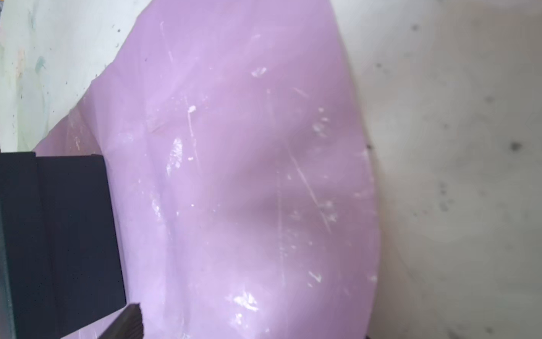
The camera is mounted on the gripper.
real distance the spot at pixel x=415, y=196 to the spot at pixel x=105, y=81: 225 mm
deeper object, the spot at pixel x=105, y=81 vs the spot at pixel x=329, y=145: the spot at pixel x=105, y=81
the spot at pixel x=7, y=291 camera range: 143 mm
nearest pick (the spot at pixel x=291, y=98, the spot at pixel x=75, y=107): the spot at pixel x=291, y=98
closest to lens, the spot at pixel x=0, y=283 or the spot at pixel x=415, y=196: the spot at pixel x=415, y=196
